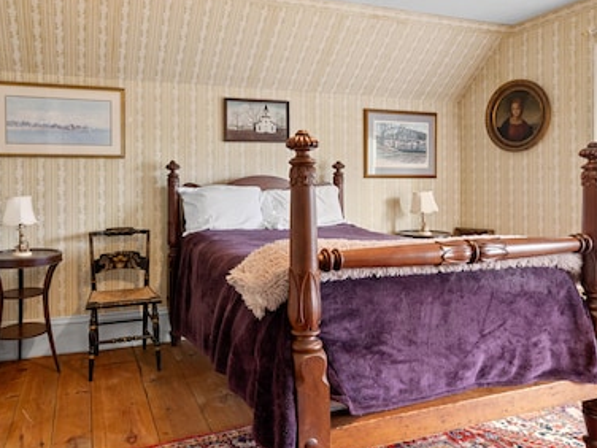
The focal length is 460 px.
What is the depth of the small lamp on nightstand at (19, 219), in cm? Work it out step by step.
Endpoints: (14, 196), (28, 255)
Real span ≈ 38.7 cm
Apparent span = √((28 - 14)² + (255 - 196)²) = 61 px
Depth = focal length · real span / apparent span = 460 · 38.7 / 61 = 291.8 cm
